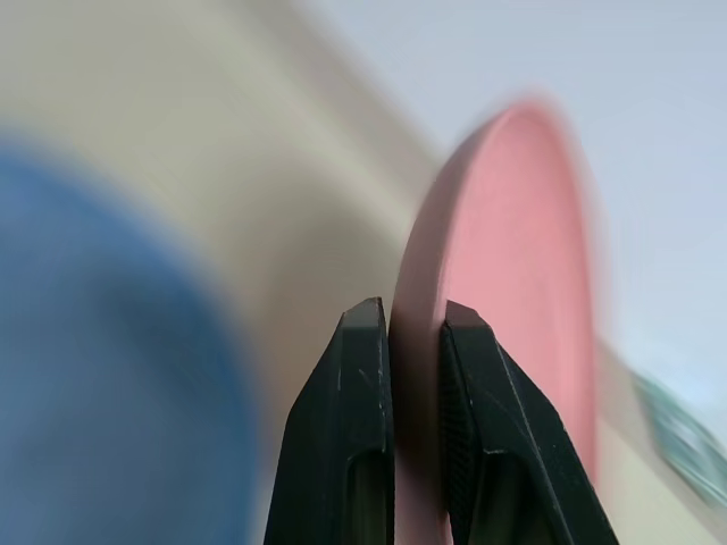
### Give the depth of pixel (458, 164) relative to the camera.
Approximately 10.1 centimetres

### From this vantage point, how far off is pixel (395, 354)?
Approximately 8.4 centimetres

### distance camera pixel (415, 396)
Approximately 7.8 centimetres

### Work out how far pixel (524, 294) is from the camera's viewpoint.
Approximately 20.1 centimetres

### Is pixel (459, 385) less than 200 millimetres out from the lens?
Yes

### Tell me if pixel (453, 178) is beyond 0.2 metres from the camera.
No

